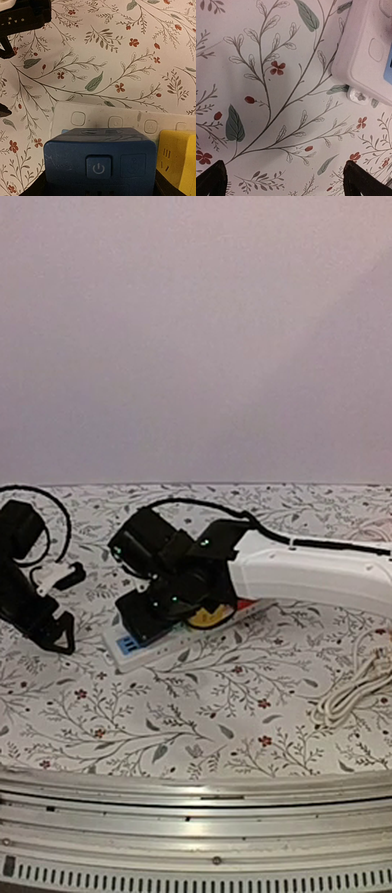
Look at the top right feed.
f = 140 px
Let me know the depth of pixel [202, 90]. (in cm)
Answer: approx. 10 centimeters
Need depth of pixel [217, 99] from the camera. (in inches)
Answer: approx. 4 inches
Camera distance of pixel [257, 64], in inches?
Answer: approx. 4 inches
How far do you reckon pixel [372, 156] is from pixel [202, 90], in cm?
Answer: approx. 20 centimeters
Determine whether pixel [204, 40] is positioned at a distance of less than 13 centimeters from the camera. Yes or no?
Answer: yes
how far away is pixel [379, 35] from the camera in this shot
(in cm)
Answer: approx. 9 centimeters
